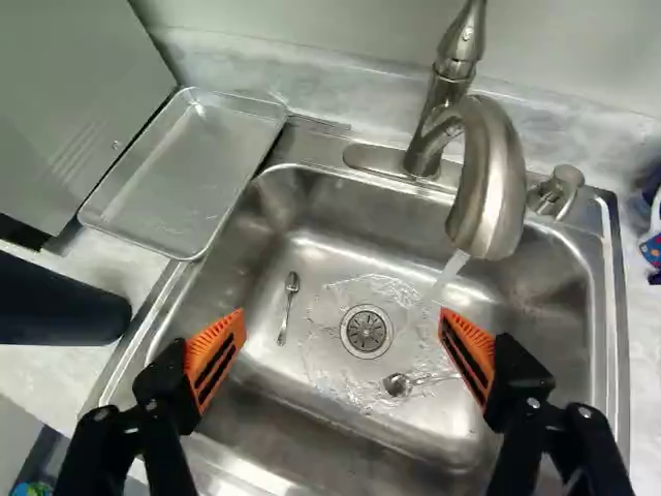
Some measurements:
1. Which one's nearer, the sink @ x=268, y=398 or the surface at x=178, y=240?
surface at x=178, y=240
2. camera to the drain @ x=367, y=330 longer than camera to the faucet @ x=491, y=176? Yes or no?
yes
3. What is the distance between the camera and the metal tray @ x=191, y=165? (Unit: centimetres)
42.4
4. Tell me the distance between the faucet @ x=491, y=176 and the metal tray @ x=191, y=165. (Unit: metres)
0.458
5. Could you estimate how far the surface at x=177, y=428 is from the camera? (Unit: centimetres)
10.0
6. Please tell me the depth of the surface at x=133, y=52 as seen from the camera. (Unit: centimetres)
36.7
